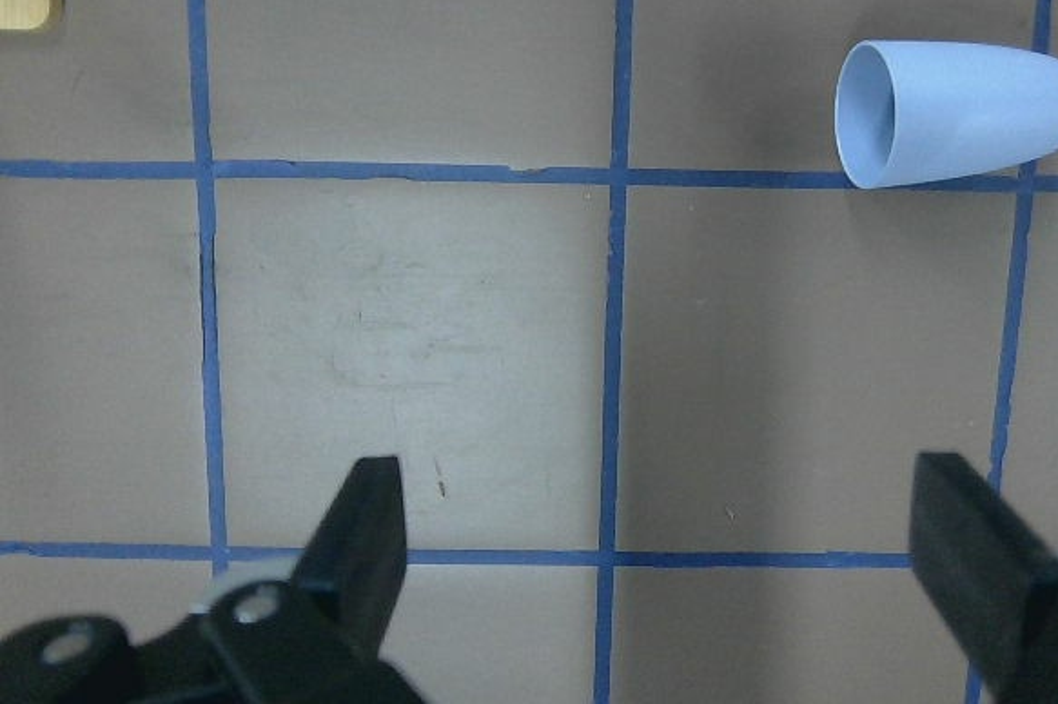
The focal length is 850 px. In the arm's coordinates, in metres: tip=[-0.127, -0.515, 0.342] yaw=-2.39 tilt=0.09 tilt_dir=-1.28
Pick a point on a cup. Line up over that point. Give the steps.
Cup: at (926, 109)
Where the gripper would land: (606, 255)
Error right in the picture ≈ 0.157 m
Error up in the picture ≈ 0.079 m
Picture right, in the arm's axes = (cos(yaw), sin(yaw)) = (cos(-2.39), sin(-2.39)) = (-0.731, -0.683)
Picture up, in the arm's axes = (-sin(yaw), cos(yaw)) = (0.683, -0.731)
Move = error right × picture right + error up × picture up = 0.157 × (-0.731, -0.683) + 0.079 × (0.683, -0.731) = (-0.061, -0.165) m
New position = tip + move = (-0.127, -0.515) + (-0.061, -0.165) = (-0.188, -0.680) m
Length of the move = √((-0.061)² + (-0.165)²) = 0.176 m
Already lined up (within 0.02 m)? 0.176 ≥ 0.02, so no
